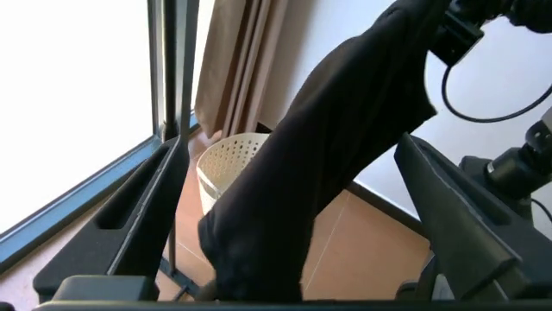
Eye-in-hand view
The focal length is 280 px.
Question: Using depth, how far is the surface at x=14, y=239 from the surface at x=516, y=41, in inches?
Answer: That's roughly 75 in.

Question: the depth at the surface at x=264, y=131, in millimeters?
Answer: About 1685 mm.

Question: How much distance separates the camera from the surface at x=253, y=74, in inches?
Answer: Approximately 51 in.

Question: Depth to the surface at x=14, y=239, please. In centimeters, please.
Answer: Roughly 101 cm.

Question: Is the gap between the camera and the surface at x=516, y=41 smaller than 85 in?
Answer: Yep

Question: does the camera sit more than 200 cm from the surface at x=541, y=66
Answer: Nope

